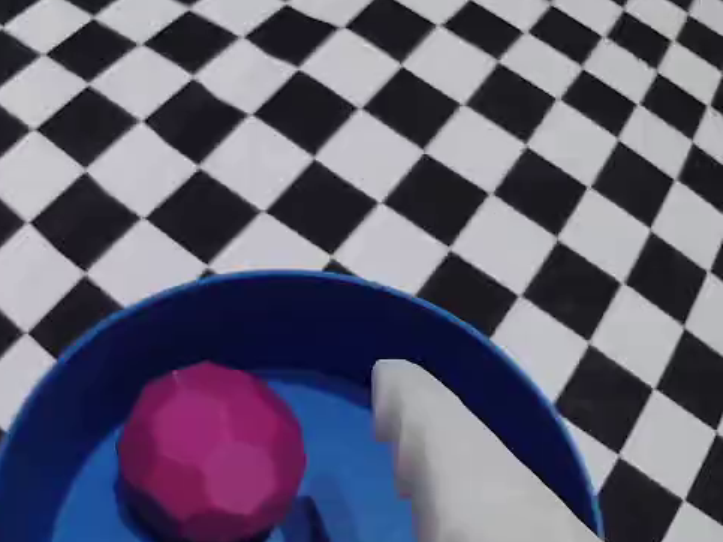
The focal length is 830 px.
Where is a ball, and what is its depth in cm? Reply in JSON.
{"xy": [211, 460], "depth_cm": 13.8}
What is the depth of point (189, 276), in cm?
18.5
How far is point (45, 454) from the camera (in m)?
0.137
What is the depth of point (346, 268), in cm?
18.8
